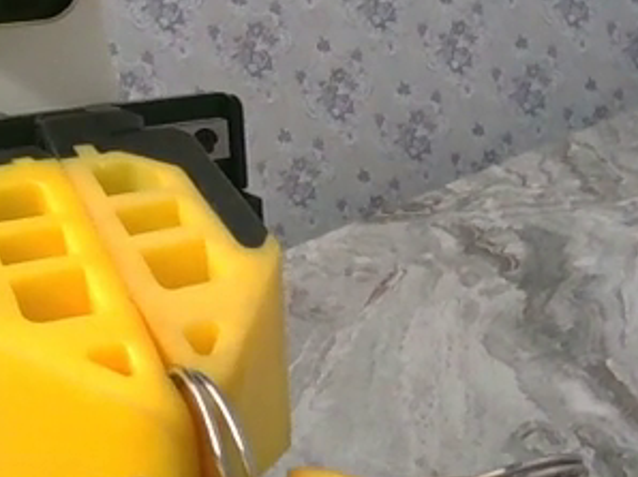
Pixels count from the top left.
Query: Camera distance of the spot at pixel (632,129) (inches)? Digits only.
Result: 29.0
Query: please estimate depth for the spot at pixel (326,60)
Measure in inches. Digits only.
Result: 28.8
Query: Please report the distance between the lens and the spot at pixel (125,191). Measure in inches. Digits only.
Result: 5.5
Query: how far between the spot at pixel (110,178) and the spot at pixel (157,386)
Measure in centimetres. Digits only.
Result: 5.1
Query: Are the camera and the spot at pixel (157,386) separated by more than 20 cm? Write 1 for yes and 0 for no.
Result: 0
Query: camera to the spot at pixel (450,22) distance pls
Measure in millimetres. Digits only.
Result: 753
